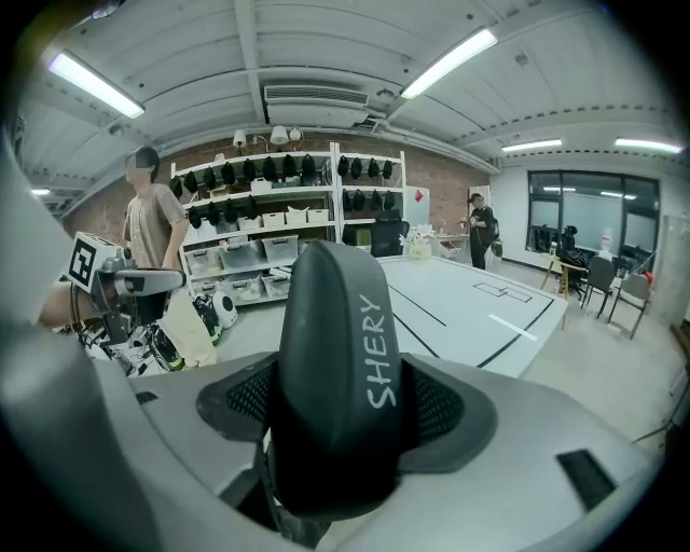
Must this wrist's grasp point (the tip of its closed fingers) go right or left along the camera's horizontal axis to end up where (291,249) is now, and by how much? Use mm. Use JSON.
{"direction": "left", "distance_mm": 625}

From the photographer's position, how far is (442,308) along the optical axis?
0.35 metres

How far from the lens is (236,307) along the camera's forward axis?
78.63 inches

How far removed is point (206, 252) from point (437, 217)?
399.3 centimetres

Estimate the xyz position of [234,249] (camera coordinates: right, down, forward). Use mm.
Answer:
(-1229, -259, 1617)

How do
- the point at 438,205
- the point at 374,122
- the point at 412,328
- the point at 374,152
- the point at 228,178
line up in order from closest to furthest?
the point at 412,328
the point at 228,178
the point at 374,122
the point at 374,152
the point at 438,205

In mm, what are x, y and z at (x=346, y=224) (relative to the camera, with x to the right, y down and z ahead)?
(29, -592, 1964)

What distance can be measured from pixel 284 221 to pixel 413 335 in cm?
193.7

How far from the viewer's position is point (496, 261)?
2.72 m

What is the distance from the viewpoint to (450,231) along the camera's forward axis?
330.2 cm

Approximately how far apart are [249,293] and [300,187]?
1.43 m

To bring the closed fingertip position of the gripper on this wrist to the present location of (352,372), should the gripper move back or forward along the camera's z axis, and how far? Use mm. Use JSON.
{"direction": "back", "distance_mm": 31}

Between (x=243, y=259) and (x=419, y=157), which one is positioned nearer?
(x=243, y=259)

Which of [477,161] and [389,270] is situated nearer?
[389,270]

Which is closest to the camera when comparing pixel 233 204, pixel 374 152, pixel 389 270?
pixel 389 270

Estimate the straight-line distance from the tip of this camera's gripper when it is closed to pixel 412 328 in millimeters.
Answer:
250

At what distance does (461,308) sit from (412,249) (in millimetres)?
553

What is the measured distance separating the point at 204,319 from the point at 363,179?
2829mm

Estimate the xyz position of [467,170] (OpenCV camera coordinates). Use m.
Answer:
(3.056, -2.532, 3.080)

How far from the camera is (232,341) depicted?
1.37 m

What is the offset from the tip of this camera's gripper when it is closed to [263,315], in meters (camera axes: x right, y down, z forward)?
(-0.971, 0.465, 1.721)

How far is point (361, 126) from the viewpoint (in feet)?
6.89

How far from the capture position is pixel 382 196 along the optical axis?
201.3 centimetres

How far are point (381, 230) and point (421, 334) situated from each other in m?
1.83

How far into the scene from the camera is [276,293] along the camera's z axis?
1.90 metres

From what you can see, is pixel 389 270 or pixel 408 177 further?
pixel 408 177

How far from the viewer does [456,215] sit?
3263 millimetres
